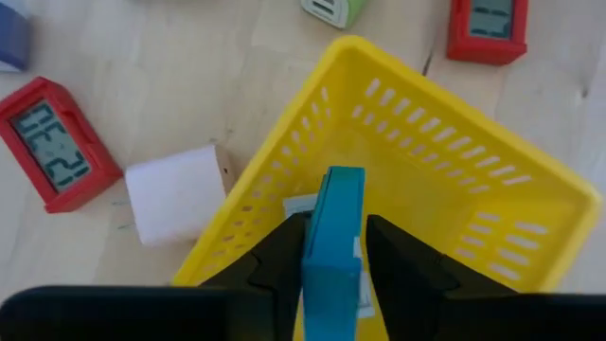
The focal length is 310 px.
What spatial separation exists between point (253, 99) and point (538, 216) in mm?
142

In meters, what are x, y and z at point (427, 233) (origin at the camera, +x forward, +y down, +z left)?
(0.162, 0.032, -0.064)

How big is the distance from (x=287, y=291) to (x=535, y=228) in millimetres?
106

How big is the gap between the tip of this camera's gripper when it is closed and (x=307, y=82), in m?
0.052

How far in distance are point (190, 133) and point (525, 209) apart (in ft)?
0.536

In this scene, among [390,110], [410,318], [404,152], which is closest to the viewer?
[410,318]

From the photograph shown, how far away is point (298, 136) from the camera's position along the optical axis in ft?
0.407

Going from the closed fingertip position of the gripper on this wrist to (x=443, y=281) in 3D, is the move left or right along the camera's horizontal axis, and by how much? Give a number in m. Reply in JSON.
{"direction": "right", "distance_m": 0.018}

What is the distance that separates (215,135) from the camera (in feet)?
0.547

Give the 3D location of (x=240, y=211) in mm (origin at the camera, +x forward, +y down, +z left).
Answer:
(114, 14, 24)

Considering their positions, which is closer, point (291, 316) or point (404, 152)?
point (291, 316)

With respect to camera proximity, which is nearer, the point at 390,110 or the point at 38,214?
the point at 390,110

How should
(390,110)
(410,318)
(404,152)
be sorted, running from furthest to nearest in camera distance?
(404,152), (390,110), (410,318)

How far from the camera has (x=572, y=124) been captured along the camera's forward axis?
16.7cm

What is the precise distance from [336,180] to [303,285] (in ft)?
0.150

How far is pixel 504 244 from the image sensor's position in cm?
13.0

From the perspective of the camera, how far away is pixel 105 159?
0.159 metres

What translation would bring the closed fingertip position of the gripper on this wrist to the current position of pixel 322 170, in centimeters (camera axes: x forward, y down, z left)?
(5.5, -2.1, 0.1)

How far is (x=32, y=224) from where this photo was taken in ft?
0.539

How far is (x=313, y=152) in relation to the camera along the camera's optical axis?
160 millimetres

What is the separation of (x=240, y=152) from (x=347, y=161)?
5.8cm

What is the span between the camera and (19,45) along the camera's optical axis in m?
0.161

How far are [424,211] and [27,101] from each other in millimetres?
213

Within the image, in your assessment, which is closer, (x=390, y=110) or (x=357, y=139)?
(x=390, y=110)

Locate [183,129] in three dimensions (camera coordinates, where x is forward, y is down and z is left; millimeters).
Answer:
(167, -24, 67)

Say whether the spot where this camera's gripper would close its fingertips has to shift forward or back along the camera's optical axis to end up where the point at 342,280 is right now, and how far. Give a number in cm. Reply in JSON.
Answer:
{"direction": "back", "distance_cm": 2.8}

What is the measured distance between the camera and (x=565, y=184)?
0.107 metres
